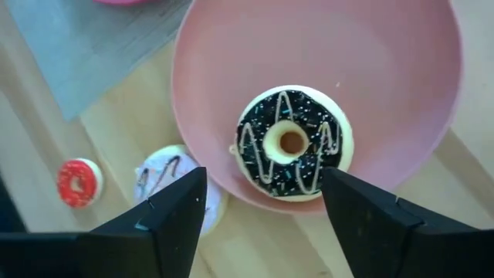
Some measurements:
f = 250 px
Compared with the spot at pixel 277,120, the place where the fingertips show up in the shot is lower.
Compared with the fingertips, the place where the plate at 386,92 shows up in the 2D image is higher.
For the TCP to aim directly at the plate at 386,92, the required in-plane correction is 9.0 cm to the right and 2.4 cm up.
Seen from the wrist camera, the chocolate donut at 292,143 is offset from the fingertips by 2.2 cm to the right.
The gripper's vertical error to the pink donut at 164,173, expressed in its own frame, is 4.4 cm down.
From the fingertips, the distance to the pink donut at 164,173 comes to 12.7 cm.
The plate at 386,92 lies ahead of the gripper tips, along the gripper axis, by 8.5 cm.
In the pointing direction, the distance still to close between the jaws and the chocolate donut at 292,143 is 7.3 cm.
